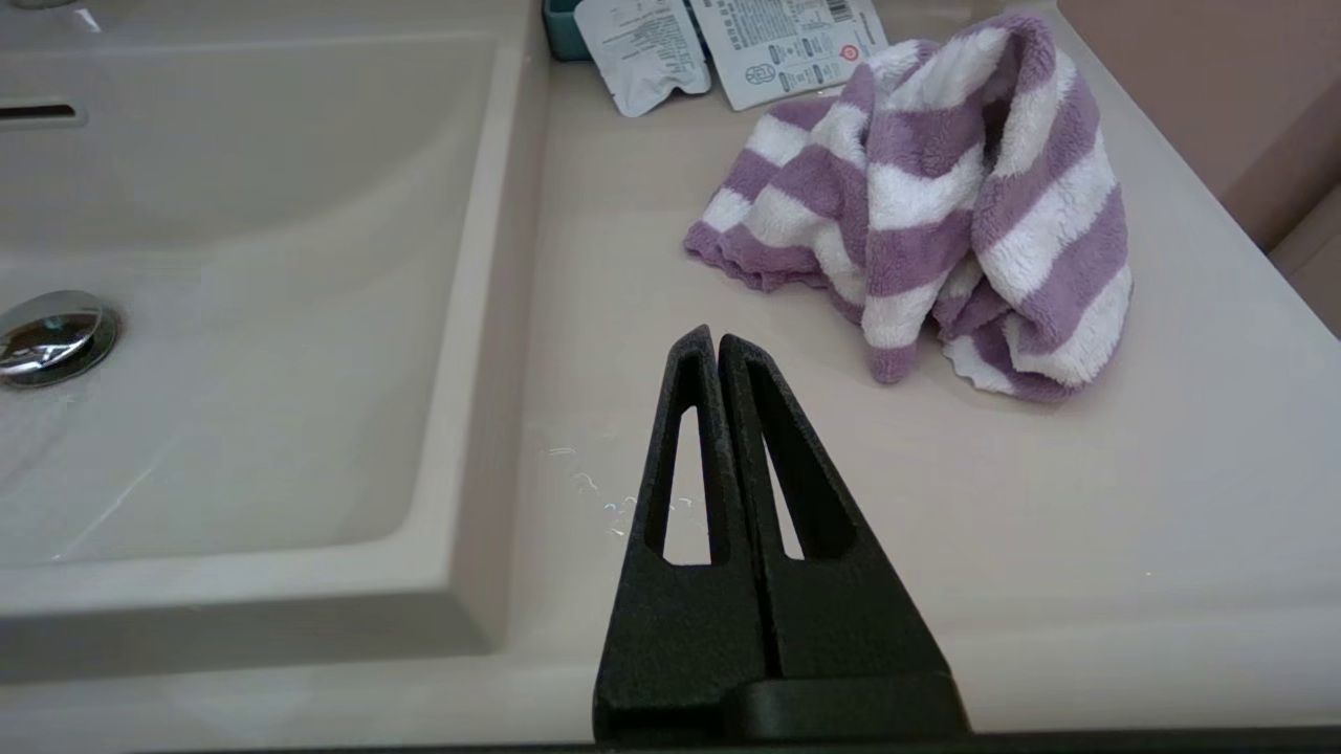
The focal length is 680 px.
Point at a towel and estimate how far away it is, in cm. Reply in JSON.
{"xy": [921, 200], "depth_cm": 26.4}
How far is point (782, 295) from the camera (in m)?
0.334
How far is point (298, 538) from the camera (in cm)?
29.7
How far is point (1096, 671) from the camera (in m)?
0.225
